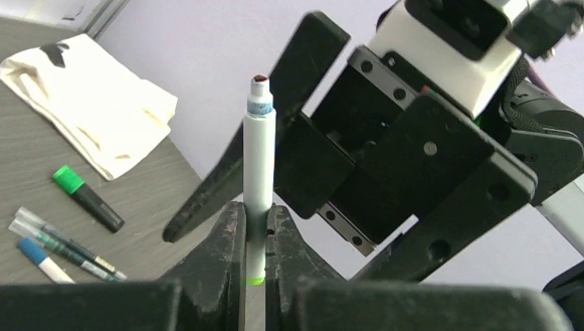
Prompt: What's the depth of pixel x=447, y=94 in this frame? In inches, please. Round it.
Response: 8 in

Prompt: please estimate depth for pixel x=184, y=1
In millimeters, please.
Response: 805 mm

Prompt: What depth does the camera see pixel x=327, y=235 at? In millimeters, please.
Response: 793 mm

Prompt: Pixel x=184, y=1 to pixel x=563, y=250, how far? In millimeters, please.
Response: 768 mm

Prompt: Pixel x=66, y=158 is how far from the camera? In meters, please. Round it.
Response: 0.56 m

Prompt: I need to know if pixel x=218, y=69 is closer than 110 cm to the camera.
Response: yes

